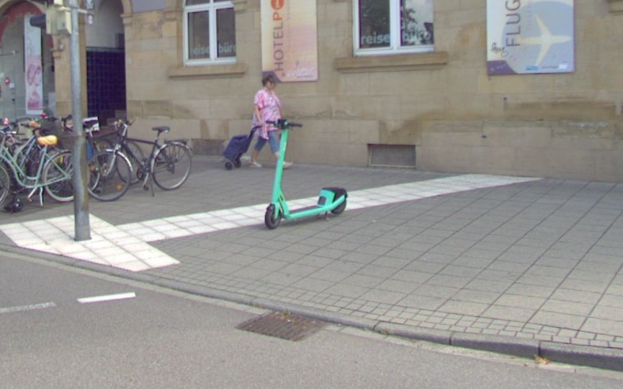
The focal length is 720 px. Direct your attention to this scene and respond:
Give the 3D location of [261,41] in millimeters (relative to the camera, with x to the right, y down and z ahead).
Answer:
(-876, -2657, 12836)

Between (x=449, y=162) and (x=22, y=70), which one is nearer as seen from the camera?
(x=449, y=162)

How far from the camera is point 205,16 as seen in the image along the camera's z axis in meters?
16.4

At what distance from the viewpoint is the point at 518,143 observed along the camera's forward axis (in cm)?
1109

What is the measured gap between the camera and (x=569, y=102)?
1073 cm

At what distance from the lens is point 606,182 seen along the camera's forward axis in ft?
34.8

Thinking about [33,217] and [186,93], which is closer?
[33,217]

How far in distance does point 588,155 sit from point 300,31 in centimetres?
469

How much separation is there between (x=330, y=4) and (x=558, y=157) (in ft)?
13.5

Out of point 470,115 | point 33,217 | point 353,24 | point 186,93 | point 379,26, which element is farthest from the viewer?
point 379,26

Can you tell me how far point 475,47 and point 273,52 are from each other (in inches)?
134

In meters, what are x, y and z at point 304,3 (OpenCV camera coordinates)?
(-0.11, -3.16, 12.30)

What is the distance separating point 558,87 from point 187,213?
17.9 feet

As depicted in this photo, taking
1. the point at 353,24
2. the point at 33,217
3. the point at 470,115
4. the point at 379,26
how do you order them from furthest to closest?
the point at 379,26
the point at 353,24
the point at 470,115
the point at 33,217

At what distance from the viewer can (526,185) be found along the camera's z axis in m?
10.4

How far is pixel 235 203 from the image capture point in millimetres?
9474

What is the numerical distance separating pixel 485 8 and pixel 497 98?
1273mm

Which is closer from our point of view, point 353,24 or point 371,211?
point 371,211

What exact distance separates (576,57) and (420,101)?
217 cm

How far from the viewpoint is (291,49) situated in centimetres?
1255

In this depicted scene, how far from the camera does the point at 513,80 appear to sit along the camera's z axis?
1099cm

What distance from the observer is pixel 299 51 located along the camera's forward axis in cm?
1249

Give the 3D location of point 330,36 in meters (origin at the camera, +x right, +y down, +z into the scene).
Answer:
(0.33, -2.57, 12.21)
